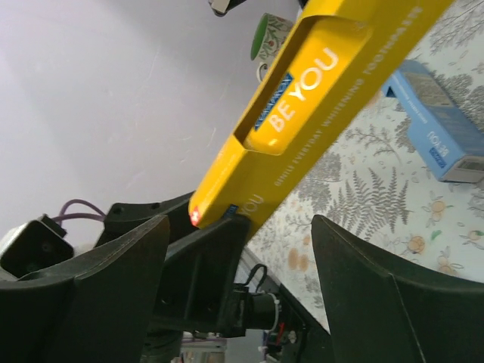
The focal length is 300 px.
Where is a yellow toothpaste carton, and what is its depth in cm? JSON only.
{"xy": [345, 45], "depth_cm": 11.5}
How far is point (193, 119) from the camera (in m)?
0.776
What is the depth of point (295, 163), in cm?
14.2
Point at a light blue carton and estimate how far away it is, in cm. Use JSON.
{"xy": [444, 136], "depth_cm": 24.7}
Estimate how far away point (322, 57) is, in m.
0.121
